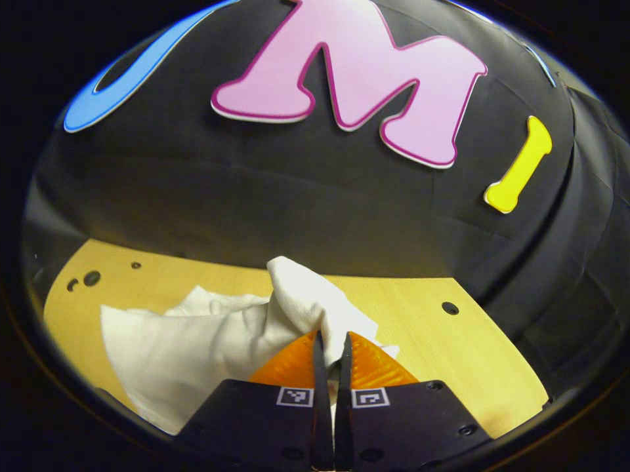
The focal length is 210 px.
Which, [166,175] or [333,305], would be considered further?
[166,175]

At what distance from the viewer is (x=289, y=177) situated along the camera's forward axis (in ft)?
0.843

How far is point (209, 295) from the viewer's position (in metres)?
0.316

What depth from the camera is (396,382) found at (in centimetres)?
6.5

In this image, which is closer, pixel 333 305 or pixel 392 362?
pixel 392 362

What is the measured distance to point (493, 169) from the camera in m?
0.257

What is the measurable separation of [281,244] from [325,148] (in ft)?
0.611

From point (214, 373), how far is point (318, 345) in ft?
0.598

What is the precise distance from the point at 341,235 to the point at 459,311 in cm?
35.6

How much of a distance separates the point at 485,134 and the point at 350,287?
41.5 cm

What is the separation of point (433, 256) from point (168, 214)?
518 mm

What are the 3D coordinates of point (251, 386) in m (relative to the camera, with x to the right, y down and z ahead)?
(-0.028, 0.067, 0.061)

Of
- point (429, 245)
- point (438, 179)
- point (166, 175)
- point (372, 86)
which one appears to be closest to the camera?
point (372, 86)

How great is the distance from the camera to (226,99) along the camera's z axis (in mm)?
172

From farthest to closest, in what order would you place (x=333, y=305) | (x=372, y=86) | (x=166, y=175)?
1. (x=166, y=175)
2. (x=372, y=86)
3. (x=333, y=305)

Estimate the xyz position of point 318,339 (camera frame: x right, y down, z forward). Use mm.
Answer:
(1, 74, 118)

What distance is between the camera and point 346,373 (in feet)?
0.257

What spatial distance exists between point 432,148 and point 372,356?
0.285m

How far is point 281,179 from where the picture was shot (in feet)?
0.846

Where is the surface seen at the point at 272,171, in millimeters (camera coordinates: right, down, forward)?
(-55, -91, 248)

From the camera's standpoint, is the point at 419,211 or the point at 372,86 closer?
the point at 372,86

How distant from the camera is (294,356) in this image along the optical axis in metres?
0.097

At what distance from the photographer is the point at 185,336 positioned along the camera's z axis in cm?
21.6
